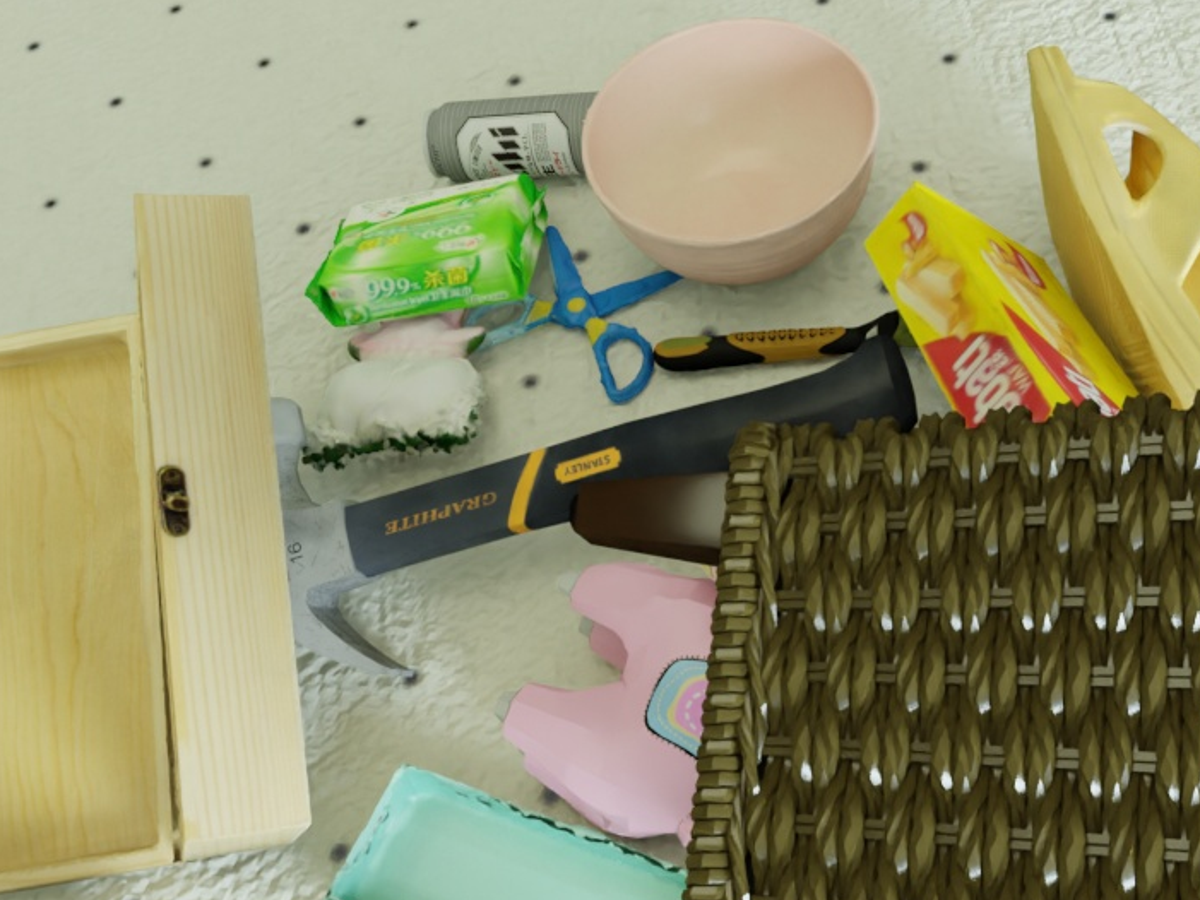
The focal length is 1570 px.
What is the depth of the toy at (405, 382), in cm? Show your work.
Opposite edges: (324, 394), (484, 394)
True size: about 7.9 cm
Size in the image = 484 - 324 = 160 px
Depth = focal length * true size / size in the image = 1570 * 7.9 / 160 = 77.5 cm
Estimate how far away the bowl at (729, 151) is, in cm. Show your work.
Opposite edges: (583, 151), (875, 151)
True size: about 14.9 cm
Size in the image = 875 - 583 = 292 px
Depth = focal length * true size / size in the image = 1570 * 14.9 / 292 = 80.1 cm
